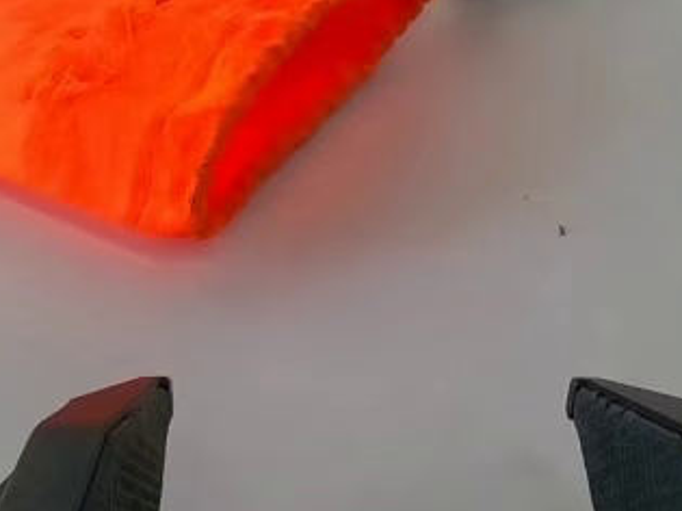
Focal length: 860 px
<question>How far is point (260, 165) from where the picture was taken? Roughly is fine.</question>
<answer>Roughly 19 centimetres.</answer>
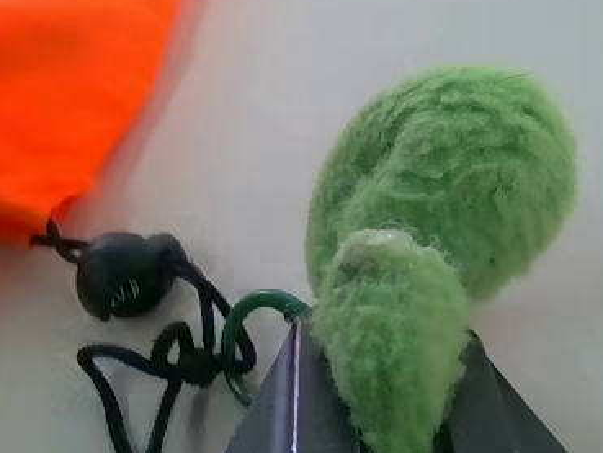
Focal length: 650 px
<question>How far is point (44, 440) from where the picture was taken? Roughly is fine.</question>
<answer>Roughly 12 centimetres.</answer>
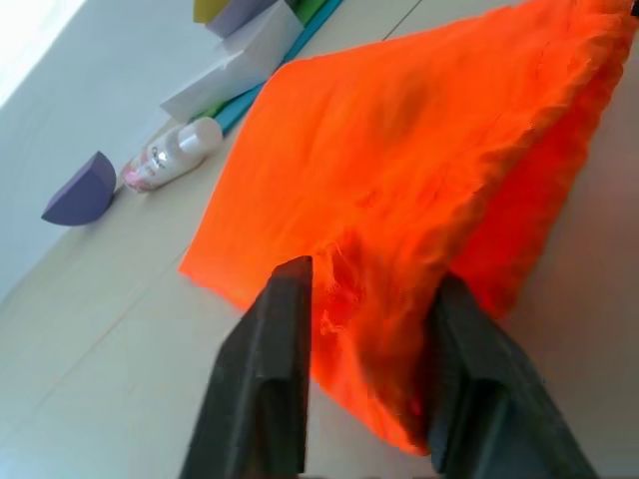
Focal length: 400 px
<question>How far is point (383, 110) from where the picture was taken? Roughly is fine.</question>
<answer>Roughly 14 centimetres.</answer>
